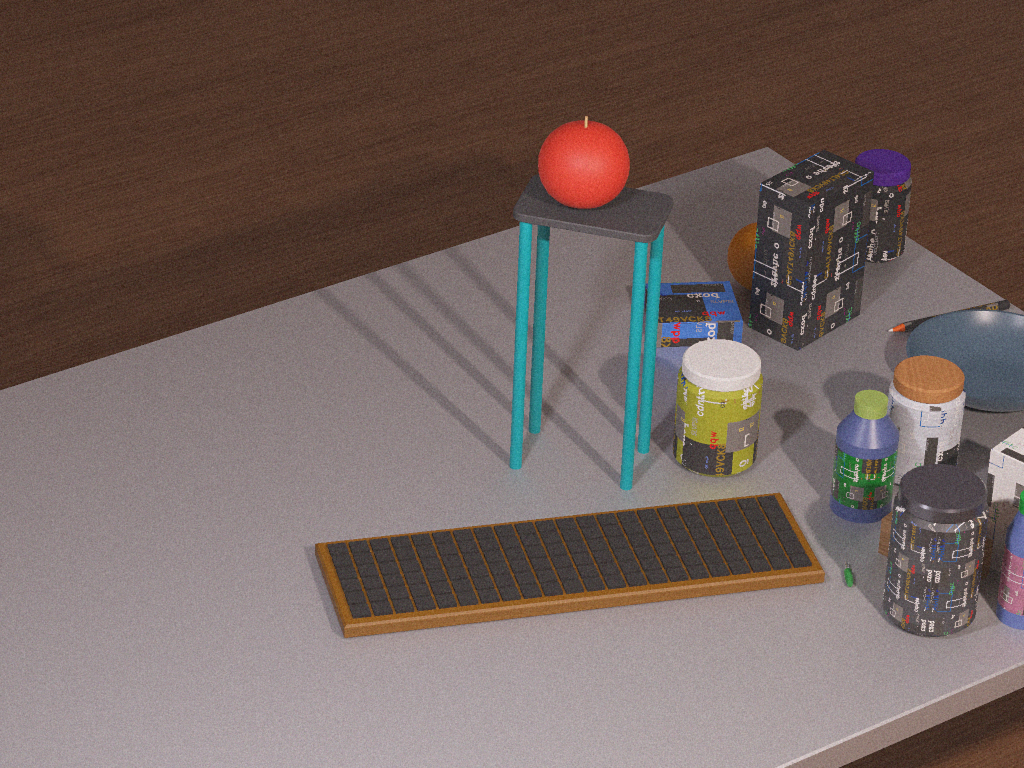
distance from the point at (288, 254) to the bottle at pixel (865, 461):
1.82m
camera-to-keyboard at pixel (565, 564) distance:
3.16m
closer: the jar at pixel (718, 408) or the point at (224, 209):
The jar at pixel (718, 408)
